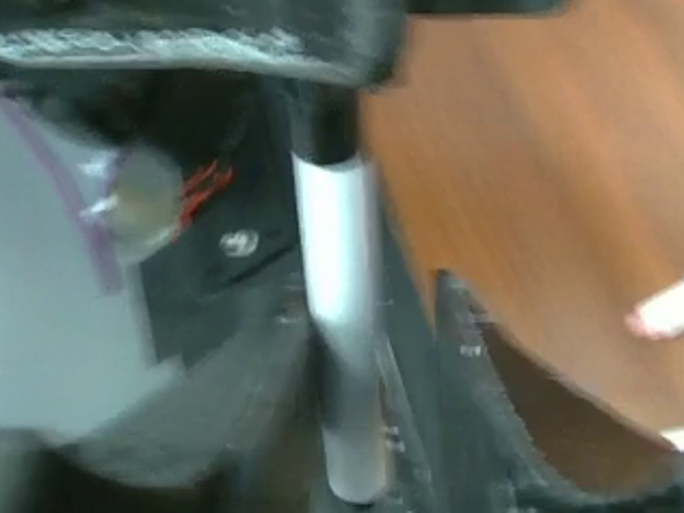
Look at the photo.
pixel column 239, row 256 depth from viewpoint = 0.462 metres
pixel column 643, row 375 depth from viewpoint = 0.332 metres
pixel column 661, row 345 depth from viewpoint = 0.331 metres
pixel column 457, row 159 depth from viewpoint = 0.408 metres
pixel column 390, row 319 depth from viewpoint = 0.408 metres
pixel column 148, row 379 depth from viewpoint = 0.480 metres
